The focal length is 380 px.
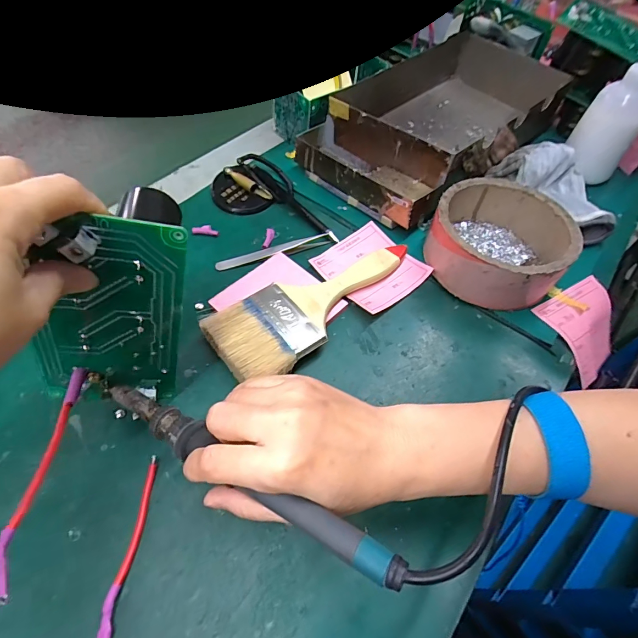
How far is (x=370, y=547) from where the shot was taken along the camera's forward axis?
162 millimetres

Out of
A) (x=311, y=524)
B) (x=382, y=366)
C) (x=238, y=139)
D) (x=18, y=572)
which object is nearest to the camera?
(x=311, y=524)

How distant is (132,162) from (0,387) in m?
0.293

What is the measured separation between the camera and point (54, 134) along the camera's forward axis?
48.7 centimetres

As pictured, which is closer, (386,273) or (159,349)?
(159,349)

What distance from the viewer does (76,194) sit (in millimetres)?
159

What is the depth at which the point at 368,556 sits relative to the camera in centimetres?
16.0

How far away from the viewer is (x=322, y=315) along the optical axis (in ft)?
1.018

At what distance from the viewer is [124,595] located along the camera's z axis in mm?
217

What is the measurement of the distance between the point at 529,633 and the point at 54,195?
600 millimetres

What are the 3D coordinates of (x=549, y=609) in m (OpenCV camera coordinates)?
(0.220, 0.276, 0.365)

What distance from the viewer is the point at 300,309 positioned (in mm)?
311

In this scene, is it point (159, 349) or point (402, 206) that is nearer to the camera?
point (159, 349)

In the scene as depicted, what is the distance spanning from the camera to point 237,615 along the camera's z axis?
0.708ft

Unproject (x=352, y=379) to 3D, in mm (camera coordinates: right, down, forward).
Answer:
(27, 48, 302)

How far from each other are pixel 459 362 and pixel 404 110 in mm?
370

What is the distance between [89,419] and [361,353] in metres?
0.207

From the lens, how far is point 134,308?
0.704 ft

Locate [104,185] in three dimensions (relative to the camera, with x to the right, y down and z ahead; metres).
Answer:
(-0.236, -0.146, 0.422)

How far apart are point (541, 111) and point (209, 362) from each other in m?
0.477

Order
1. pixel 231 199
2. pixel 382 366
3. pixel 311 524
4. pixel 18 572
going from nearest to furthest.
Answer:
pixel 311 524
pixel 18 572
pixel 382 366
pixel 231 199

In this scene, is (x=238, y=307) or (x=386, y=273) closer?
(x=238, y=307)

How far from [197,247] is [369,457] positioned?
0.868ft
